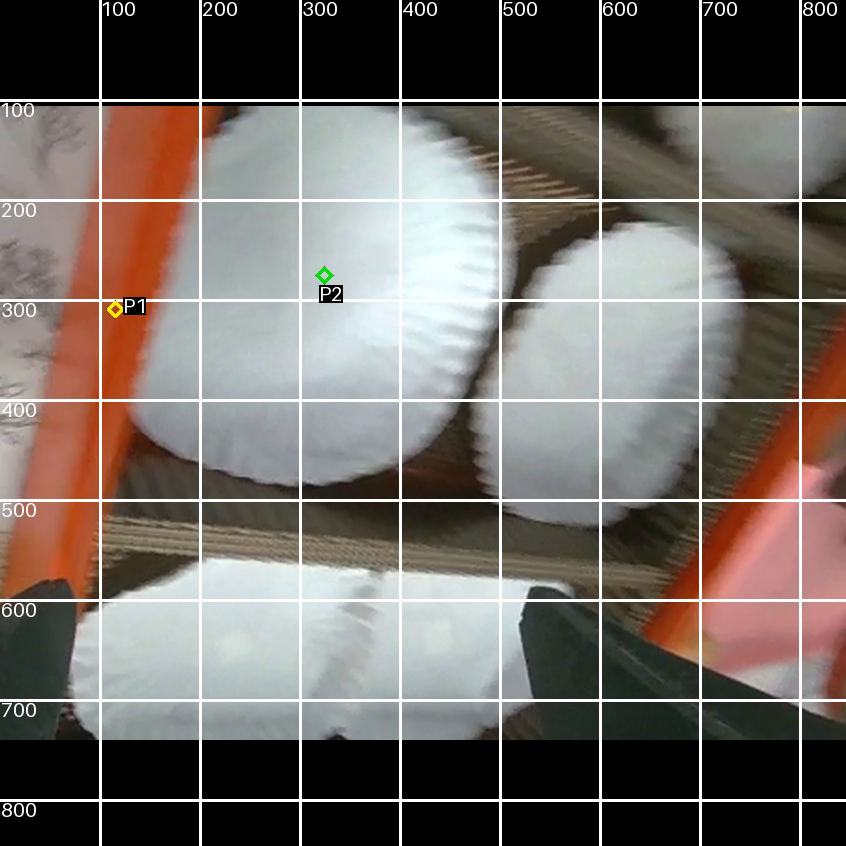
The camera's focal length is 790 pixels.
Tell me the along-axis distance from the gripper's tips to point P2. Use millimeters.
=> 84 millimeters
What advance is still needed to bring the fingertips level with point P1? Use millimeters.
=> 32 millimeters
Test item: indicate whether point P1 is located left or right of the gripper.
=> left
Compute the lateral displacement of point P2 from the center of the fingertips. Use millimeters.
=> right 5 millimeters
